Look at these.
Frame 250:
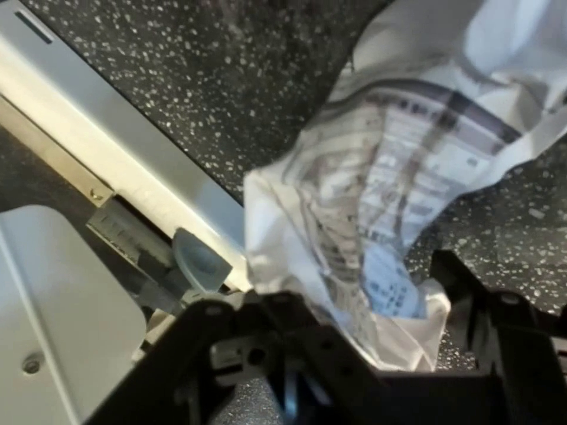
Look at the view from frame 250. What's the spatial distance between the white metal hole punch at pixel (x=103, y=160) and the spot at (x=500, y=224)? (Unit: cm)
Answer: 15 cm.
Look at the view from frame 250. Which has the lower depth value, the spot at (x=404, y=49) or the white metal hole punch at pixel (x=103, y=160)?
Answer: The spot at (x=404, y=49).
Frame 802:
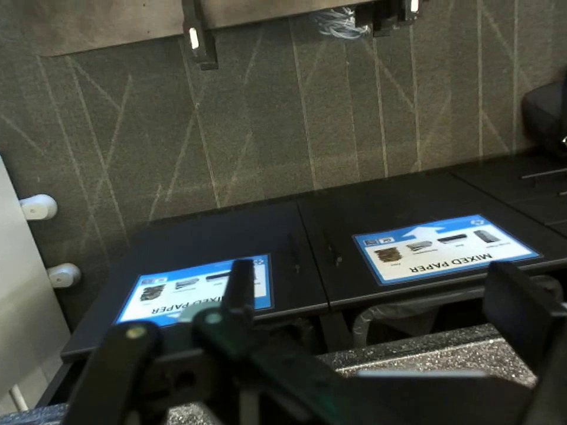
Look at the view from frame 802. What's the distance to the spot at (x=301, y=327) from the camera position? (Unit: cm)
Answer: 71 cm.
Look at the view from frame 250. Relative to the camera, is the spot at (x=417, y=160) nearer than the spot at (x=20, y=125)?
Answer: Yes.
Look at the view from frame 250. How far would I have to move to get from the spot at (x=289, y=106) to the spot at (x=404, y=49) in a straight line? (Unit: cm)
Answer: 5 cm.
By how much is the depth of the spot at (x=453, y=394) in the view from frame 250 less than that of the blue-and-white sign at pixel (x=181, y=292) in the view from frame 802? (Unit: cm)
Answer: 74 cm.
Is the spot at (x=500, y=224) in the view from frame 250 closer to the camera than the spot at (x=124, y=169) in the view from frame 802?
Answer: Yes.
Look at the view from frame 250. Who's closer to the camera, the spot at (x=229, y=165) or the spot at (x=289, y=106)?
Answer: The spot at (x=289, y=106).
